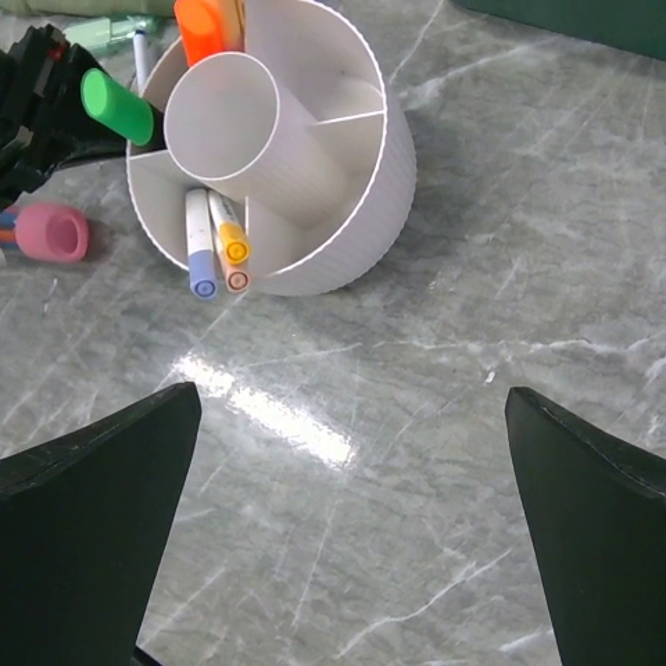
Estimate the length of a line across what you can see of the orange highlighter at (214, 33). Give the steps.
True size ≈ 3.0 cm
Opposite edges: (181, 33), (243, 33)
Size in pixels = 243 − 181 = 62 px
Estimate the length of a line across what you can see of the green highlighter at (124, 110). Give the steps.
True size ≈ 2.1 cm
Opposite edges: (111, 130), (135, 95)
Size in pixels = √((135 − 111)² + (130 − 95)²) = 42 px
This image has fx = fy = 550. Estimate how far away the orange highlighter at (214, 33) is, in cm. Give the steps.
Distance from the camera = focal length × true size ÷ size in pixels = 550 × 3.0 ÷ 62 = 26.6 cm
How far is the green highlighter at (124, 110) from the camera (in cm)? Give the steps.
Distance from the camera = focal length × true size ÷ size in pixels = 550 × 2.1 ÷ 42 = 27.5 cm
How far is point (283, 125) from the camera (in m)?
0.246
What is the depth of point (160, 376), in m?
0.394
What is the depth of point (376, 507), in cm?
33.9
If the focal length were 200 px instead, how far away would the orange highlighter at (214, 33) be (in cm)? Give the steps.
Distance from the camera = focal length × true size ÷ size in pixels = 200 × 3.0 ÷ 62 = 9.7 cm
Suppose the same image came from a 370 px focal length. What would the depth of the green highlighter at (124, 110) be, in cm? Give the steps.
Distance from the camera = focal length × true size ÷ size in pixels = 370 × 2.1 ÷ 42 = 18.5 cm
